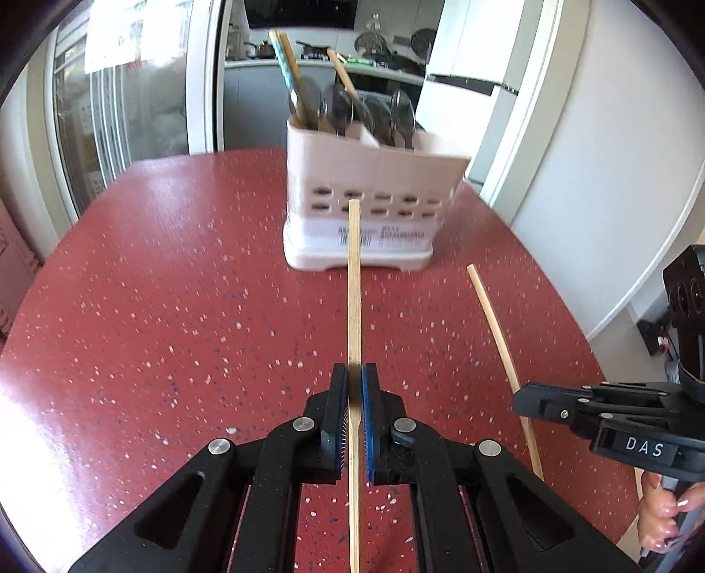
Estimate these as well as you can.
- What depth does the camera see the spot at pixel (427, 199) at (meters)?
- 0.216 meters
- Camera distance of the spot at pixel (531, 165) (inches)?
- 16.4 inches
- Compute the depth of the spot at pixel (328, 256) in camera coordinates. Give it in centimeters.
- 24.7 centimeters
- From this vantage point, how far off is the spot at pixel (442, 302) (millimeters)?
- 258 millimeters
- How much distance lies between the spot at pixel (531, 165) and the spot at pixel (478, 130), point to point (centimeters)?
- 19.8 centimeters
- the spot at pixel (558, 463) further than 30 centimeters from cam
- no
